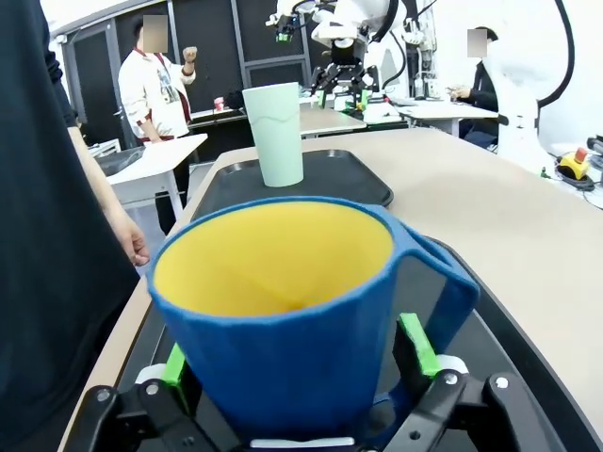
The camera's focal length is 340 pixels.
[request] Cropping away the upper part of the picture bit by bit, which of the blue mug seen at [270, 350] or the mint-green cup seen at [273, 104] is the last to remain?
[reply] The blue mug
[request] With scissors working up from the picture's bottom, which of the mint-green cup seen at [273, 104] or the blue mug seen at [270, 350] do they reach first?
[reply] The blue mug
